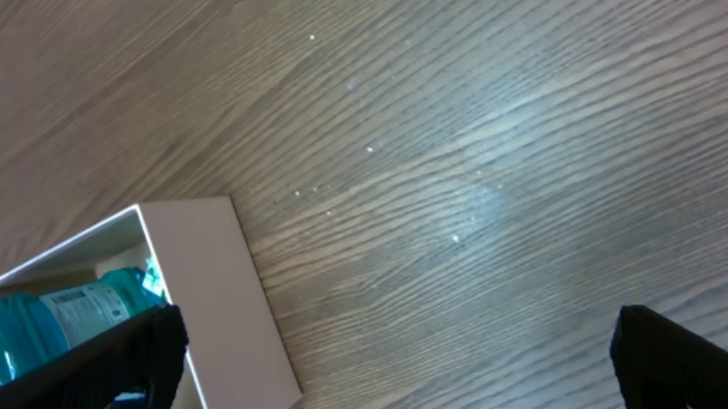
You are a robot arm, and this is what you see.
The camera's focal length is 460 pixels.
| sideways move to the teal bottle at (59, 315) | left: 26 centimetres |
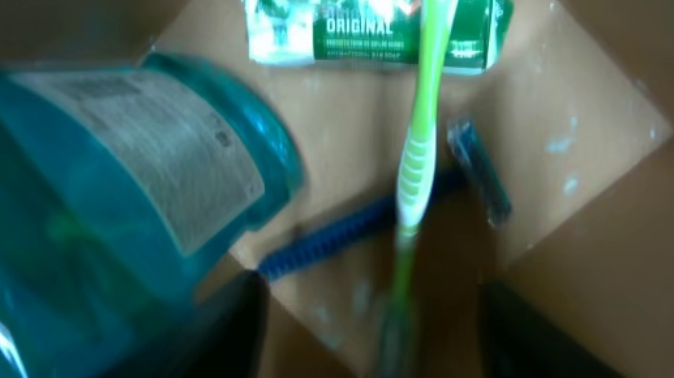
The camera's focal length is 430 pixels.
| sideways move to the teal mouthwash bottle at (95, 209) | left: 5 centimetres |
